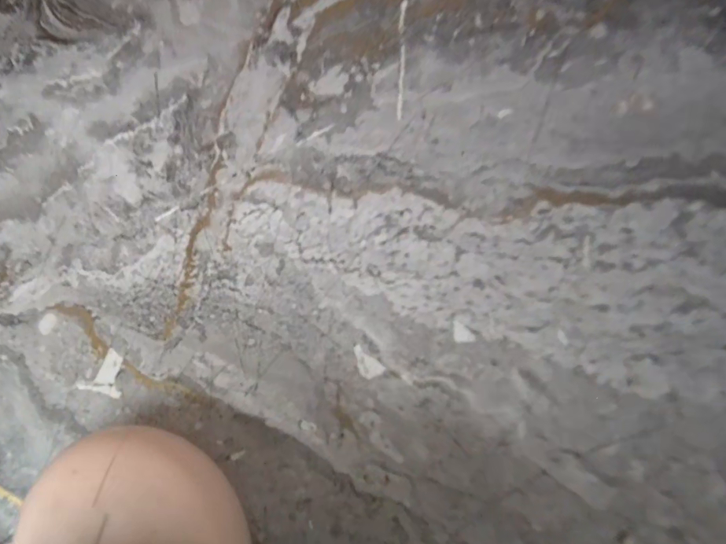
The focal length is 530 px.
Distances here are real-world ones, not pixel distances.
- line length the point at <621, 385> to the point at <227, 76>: 104 millimetres.
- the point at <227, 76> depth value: 127 millimetres.
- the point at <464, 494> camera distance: 109 millimetres.
